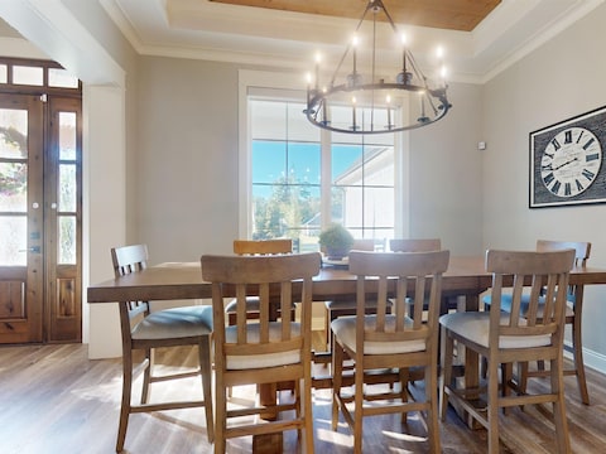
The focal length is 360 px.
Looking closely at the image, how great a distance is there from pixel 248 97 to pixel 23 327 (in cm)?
291

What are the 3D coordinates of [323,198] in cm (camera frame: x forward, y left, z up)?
(375, -23, 30)

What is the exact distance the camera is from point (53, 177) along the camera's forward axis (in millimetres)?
3448

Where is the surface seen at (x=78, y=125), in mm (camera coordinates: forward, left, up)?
(3472, 2013, 922)

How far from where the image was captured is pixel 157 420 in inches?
81.7

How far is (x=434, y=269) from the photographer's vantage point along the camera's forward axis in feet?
4.87

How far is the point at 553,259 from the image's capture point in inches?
57.7

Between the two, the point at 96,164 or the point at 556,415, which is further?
the point at 96,164

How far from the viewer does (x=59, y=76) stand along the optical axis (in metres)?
3.47

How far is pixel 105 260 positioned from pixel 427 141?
3250 mm

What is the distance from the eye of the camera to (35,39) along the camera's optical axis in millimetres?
2317

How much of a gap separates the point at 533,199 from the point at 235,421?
3.01 metres

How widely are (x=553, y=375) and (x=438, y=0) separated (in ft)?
9.87

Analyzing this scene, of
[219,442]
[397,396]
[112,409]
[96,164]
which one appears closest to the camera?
[219,442]

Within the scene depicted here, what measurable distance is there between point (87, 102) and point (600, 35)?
157 inches

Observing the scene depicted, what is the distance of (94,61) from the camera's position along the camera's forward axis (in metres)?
2.67

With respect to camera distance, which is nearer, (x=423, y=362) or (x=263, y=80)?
(x=423, y=362)

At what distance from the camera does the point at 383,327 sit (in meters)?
1.57

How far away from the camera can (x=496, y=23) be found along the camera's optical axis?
312 centimetres

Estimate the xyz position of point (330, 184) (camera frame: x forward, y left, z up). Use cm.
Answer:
(377, -30, 44)

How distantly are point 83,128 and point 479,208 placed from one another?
3.96m

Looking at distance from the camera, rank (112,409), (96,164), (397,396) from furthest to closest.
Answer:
(96,164)
(112,409)
(397,396)

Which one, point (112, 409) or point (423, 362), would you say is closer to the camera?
point (423, 362)
